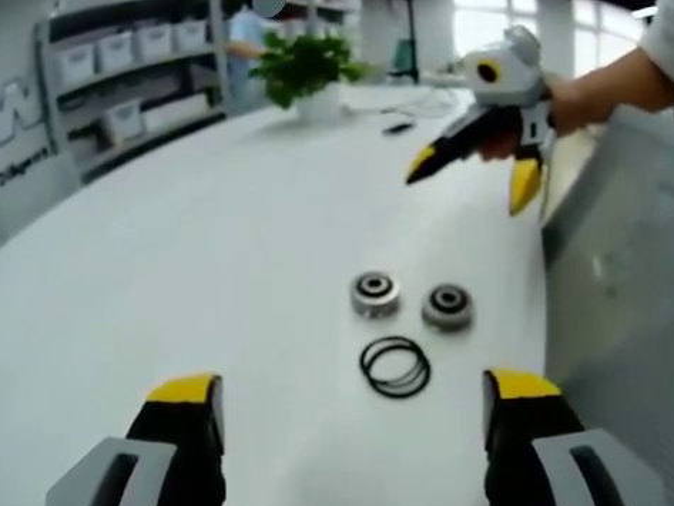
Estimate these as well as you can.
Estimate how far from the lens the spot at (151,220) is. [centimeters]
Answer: 44.3 cm.
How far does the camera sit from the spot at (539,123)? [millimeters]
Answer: 226 mm.
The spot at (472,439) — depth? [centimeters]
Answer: 14.7 cm.
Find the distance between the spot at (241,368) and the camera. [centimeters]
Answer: 21.1 cm.
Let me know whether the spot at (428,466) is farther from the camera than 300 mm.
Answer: No.
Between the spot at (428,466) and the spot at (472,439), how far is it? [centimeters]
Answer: 3.3 cm.
